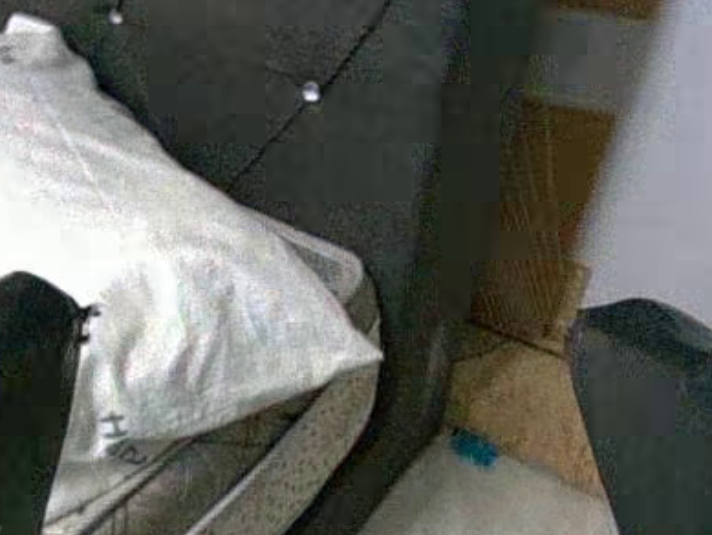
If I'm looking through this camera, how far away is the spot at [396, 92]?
65.1cm
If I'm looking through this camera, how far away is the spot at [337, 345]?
54.3cm
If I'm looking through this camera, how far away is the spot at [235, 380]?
51.1cm
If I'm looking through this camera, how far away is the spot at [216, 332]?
50.2cm
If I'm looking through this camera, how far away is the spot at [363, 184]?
71.8cm
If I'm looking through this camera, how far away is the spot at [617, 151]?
102.5cm
